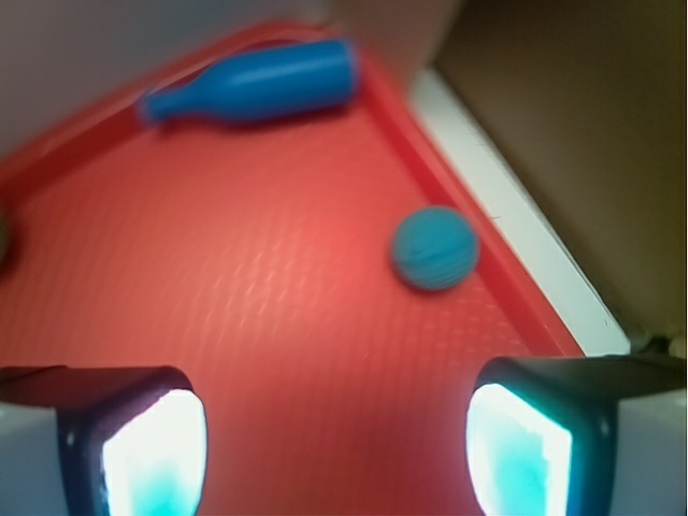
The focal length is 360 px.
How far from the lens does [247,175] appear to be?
0.20 meters

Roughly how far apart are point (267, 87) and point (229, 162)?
45 millimetres

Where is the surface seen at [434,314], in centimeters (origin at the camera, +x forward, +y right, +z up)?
(19.3, 5.9, -2.8)

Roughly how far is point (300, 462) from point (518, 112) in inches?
8.67

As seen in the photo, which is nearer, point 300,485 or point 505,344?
point 300,485

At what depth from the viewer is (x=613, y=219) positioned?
0.592 feet

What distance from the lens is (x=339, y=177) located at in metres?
0.20

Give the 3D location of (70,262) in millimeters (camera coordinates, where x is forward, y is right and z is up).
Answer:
(175, -132, 0)

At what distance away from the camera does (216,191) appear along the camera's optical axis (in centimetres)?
19.1

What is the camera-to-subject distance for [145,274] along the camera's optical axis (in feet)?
0.59

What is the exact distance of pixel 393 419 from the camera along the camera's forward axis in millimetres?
181

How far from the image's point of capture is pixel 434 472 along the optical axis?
0.584 feet

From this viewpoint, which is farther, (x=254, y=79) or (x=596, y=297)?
(x=596, y=297)

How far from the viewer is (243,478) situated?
167mm

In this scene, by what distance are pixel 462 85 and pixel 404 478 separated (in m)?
0.23

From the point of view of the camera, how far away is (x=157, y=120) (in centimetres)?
18.4

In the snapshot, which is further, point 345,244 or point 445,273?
point 345,244

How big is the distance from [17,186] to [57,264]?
48mm

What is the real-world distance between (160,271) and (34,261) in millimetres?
66

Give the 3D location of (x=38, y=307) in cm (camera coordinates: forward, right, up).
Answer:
(16.9, -14.6, -2.3)

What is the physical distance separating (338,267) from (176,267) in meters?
0.08
